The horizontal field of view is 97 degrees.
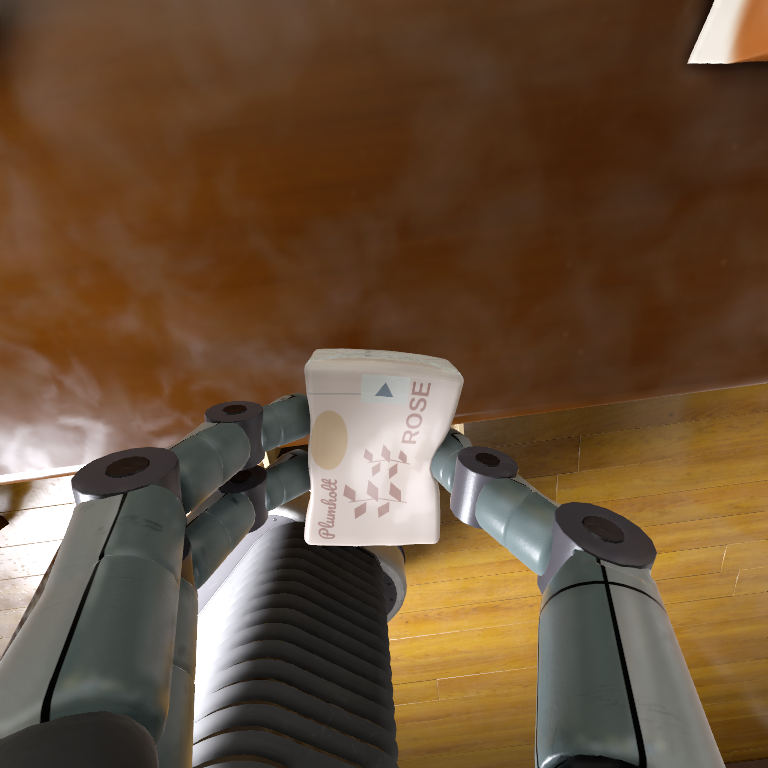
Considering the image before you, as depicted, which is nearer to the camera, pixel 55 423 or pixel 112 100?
pixel 112 100

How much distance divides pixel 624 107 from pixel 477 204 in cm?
7.4

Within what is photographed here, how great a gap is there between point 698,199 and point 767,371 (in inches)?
4.31

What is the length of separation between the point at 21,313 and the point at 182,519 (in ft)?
0.608

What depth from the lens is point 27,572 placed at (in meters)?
1.056

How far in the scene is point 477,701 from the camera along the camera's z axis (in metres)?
1.326

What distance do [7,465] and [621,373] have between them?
35.4 cm

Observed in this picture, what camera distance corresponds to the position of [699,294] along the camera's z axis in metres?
0.176

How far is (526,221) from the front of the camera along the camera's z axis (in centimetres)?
16.3

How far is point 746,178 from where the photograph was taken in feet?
0.525

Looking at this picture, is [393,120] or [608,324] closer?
[393,120]

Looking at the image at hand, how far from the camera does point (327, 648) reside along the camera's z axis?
0.515 meters

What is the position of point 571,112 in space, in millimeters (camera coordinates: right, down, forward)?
(83, -121, 149)

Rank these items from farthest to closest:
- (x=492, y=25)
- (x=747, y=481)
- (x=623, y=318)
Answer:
(x=747, y=481) > (x=623, y=318) > (x=492, y=25)

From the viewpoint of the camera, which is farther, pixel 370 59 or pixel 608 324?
pixel 608 324

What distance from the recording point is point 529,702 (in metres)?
1.338

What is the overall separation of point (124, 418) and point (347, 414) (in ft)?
0.505

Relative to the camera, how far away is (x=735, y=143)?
0.510 feet

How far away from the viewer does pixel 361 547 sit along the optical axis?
757 millimetres

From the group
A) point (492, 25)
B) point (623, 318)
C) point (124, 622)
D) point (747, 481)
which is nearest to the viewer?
point (124, 622)

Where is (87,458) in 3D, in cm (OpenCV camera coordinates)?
(-17.1, 4.3, 19.4)

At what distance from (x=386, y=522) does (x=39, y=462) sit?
211mm

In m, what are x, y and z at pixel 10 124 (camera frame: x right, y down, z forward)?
(-0.160, -0.111, 0.144)
